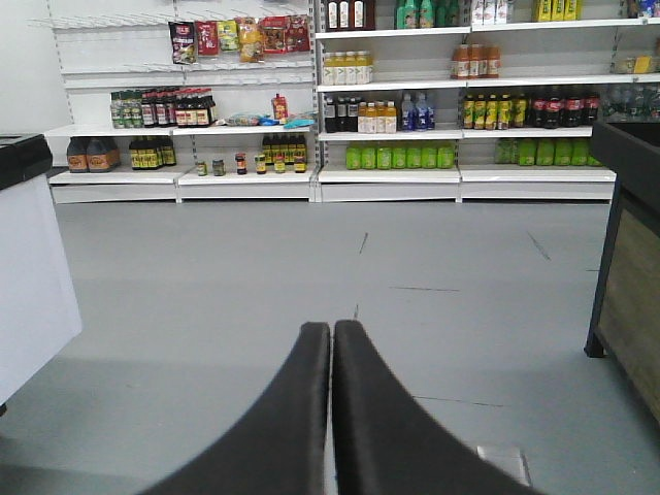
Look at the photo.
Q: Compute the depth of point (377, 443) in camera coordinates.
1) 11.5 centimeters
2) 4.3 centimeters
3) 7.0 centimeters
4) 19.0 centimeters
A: 3
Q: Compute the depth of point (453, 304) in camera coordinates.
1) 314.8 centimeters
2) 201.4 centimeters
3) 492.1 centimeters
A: 2
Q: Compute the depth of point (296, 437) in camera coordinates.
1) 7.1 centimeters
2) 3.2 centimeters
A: 1
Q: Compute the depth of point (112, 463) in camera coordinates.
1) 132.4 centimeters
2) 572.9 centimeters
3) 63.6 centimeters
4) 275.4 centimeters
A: 1
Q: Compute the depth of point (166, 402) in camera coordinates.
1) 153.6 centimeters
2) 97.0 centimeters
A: 1
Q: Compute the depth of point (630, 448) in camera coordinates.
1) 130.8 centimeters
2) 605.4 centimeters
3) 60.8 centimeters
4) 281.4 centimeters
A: 1
